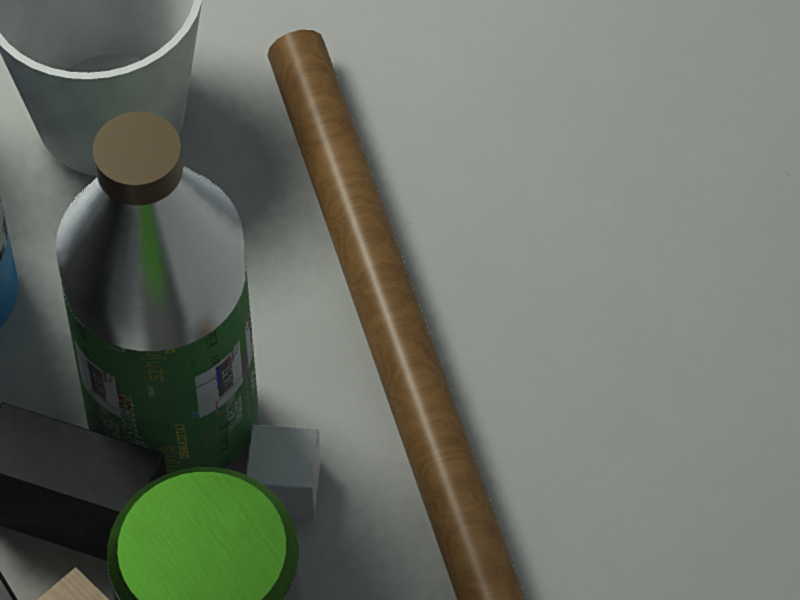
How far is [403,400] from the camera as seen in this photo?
1199 mm

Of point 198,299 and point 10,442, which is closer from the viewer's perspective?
point 198,299

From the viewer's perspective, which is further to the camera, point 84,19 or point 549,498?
point 84,19

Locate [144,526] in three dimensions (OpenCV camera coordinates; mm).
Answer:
(-88, 78, 1060)

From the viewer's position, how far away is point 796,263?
1257mm

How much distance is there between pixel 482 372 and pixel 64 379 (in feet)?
0.55

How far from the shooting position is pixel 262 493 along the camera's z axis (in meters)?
1.07

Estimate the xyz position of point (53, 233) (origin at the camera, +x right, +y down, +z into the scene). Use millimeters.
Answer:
(-143, -27, 1265)

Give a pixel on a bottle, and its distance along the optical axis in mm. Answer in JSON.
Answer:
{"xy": [159, 301], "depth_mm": 1077}

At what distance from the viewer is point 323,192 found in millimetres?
1251

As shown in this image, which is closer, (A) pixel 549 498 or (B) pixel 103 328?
(B) pixel 103 328

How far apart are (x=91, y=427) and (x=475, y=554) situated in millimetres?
157

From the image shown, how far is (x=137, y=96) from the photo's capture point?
1219 mm

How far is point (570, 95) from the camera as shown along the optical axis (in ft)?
4.26

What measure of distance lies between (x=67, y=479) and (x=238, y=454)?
2.92 inches

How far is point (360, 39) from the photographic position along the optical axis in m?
1.31

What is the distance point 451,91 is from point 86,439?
242 mm

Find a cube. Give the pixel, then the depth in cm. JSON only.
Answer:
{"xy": [287, 465], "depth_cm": 118.0}

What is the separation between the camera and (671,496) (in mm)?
1202
